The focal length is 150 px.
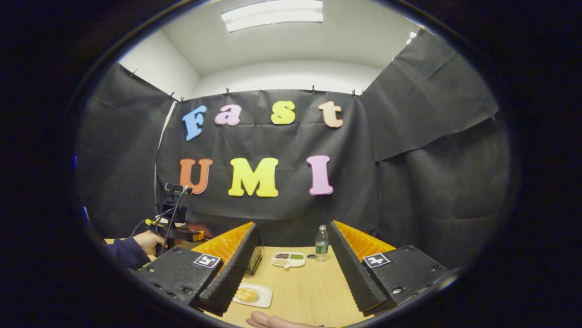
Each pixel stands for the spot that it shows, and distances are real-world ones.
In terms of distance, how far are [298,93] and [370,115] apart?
0.661m

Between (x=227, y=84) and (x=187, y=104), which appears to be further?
(x=227, y=84)

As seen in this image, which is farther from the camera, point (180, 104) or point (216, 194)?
point (180, 104)

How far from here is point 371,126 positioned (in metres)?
0.988

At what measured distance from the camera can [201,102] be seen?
1.075 m

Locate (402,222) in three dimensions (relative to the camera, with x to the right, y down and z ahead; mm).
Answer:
(640, 371, 602)

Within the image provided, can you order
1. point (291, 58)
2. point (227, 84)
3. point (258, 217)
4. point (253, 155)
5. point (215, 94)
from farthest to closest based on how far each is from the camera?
point (291, 58) → point (227, 84) → point (215, 94) → point (253, 155) → point (258, 217)

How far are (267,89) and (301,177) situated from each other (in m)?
1.013

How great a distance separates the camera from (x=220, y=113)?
1070mm

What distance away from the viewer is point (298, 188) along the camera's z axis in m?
0.944

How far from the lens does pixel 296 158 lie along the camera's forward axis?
1.004m

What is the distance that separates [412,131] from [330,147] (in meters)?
0.590

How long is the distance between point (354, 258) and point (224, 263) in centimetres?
9.1

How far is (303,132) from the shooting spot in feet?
3.427

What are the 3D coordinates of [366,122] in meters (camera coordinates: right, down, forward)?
(0.610, -0.412, 1.031)

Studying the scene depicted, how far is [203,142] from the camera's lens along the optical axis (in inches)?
39.91

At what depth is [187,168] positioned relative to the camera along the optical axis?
95.5 cm

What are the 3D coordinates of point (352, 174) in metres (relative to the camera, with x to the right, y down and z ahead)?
(0.422, 0.062, 0.958)

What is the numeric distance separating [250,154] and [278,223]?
0.582 metres

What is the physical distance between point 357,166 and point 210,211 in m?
1.128

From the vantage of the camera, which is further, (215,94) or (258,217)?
(215,94)

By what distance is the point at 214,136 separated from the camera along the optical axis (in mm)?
1030

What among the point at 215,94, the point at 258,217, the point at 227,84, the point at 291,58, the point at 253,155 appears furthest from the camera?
the point at 291,58
